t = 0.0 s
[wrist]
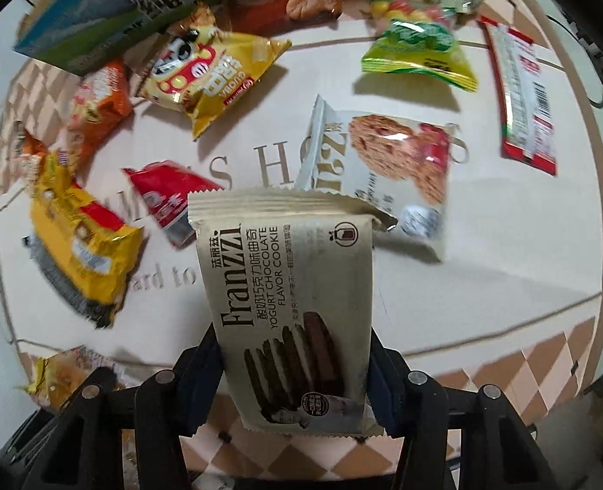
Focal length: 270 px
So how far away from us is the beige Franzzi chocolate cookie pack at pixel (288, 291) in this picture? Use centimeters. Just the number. 8.0
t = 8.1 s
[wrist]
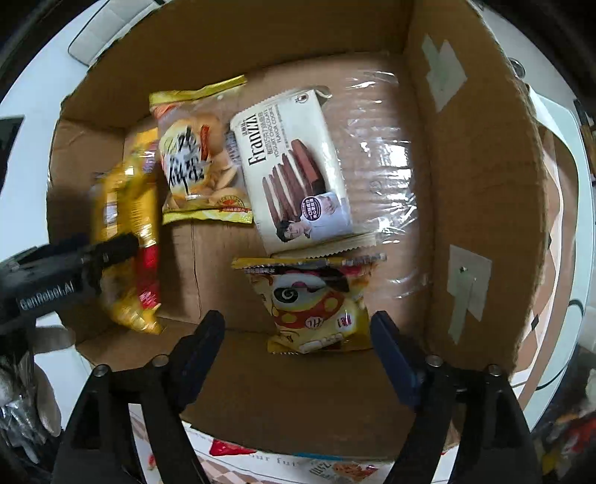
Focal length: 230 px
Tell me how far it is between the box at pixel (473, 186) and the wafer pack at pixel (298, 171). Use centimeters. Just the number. 9.4
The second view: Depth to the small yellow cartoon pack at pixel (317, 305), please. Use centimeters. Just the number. 13.1
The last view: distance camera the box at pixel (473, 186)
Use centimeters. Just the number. 7.9
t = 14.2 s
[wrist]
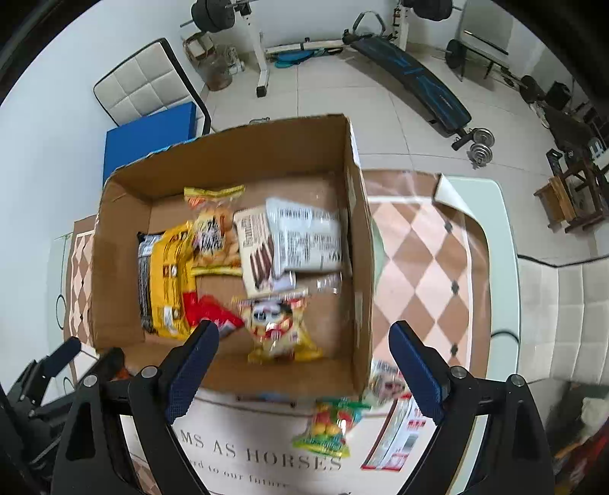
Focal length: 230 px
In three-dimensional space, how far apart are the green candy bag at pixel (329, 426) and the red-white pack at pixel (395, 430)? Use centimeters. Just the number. 9.4
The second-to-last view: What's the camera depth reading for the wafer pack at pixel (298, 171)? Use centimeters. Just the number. 12.5
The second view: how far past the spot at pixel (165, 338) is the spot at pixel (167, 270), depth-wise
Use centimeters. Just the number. 3.1
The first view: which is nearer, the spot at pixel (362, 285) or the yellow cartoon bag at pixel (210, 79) spot at pixel (362, 285)
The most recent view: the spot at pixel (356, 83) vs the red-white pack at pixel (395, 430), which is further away spot at pixel (356, 83)
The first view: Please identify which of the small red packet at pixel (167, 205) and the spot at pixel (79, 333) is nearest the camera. small red packet at pixel (167, 205)
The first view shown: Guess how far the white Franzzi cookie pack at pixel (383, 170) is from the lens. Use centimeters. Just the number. 12.7
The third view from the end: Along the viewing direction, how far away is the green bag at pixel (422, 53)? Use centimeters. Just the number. 11.5
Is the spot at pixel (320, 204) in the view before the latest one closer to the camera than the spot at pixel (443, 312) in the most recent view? Yes
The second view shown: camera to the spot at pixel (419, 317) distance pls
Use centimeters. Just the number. 15.1
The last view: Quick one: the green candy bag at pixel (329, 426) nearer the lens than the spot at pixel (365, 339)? No
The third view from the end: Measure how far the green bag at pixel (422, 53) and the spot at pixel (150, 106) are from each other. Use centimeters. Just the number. 17.4
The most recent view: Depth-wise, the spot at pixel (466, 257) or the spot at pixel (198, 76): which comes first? spot at pixel (466, 257)
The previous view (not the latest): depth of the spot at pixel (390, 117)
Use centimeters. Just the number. 13.5
